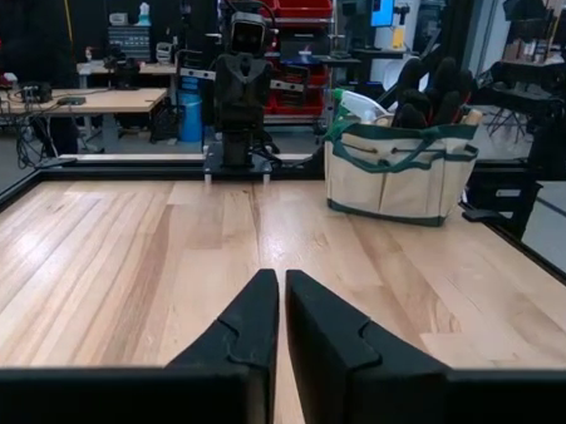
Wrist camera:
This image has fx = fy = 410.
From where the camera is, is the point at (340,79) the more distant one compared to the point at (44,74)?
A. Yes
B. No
A
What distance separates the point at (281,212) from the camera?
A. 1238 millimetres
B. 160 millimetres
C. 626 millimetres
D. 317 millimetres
C
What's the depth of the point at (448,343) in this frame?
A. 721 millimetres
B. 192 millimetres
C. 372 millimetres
C
